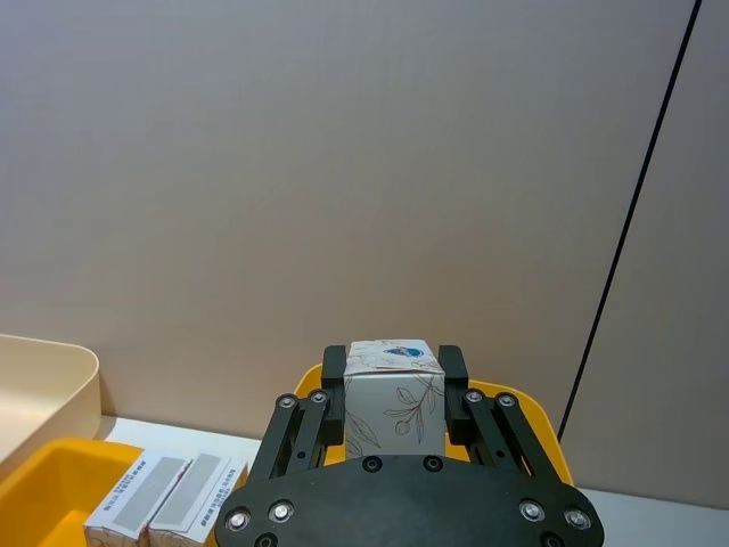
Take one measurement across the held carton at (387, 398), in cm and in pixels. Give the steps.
Real size ≈ 3.4 cm
Edge pixels: (345, 400), (443, 396)
Size in the image = √((443 − 345)² + (400 − 396)²) = 98 px
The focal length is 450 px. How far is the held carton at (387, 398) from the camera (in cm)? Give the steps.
Distance = focal length × real size / size in the image = 450 × 3.4 / 98 = 15.6 cm
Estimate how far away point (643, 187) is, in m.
0.33
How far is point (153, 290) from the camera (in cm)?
41.6
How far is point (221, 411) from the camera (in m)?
0.46
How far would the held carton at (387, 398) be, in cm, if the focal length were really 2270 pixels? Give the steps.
Distance = focal length × real size / size in the image = 2270 × 3.4 / 98 = 78.8 cm
